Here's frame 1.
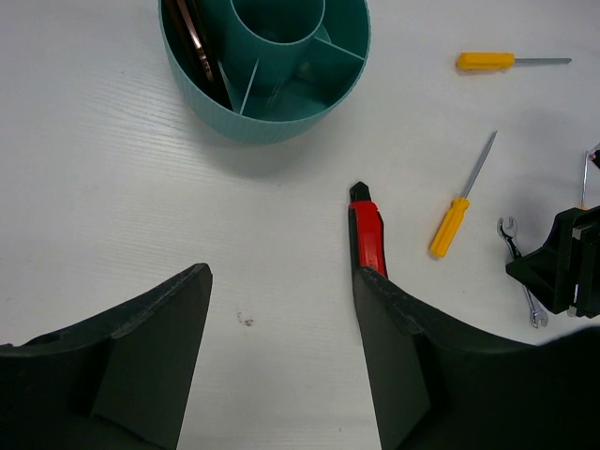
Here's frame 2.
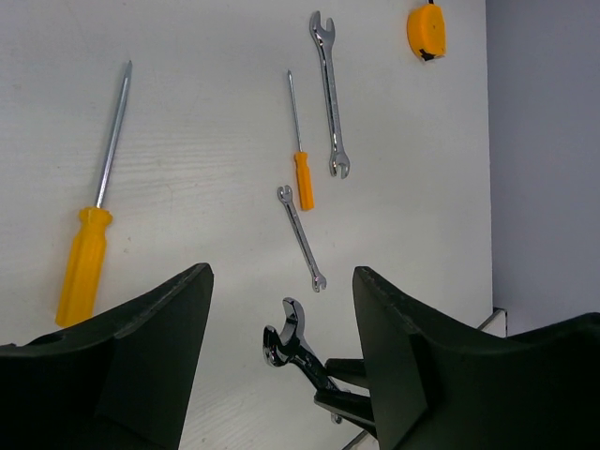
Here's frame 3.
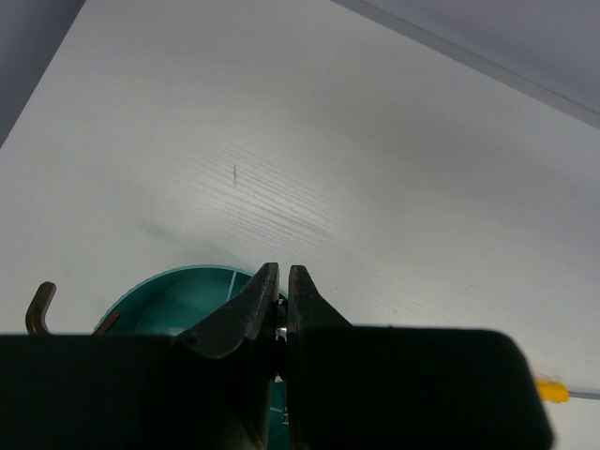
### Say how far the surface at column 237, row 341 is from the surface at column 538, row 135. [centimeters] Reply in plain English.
My estimate is 36.9 cm.

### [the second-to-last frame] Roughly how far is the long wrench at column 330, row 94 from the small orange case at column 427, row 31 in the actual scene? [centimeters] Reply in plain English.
About 17.4 cm.

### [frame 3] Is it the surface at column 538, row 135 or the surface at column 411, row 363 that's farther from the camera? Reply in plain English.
The surface at column 538, row 135 is more distant.

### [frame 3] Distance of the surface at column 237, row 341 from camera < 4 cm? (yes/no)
no

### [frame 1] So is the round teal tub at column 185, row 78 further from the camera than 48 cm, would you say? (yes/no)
no

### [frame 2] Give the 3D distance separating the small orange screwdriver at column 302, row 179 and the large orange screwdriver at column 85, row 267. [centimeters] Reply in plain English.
About 18.0 cm, straight-line.

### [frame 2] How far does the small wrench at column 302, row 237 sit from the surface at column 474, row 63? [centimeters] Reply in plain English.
Around 43.3 cm.

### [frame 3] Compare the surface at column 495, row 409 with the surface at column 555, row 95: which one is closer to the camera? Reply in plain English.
The surface at column 495, row 409, it seems.

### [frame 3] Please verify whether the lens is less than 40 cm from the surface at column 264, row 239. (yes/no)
yes

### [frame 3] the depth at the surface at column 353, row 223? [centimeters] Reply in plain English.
Around 32.0 cm.

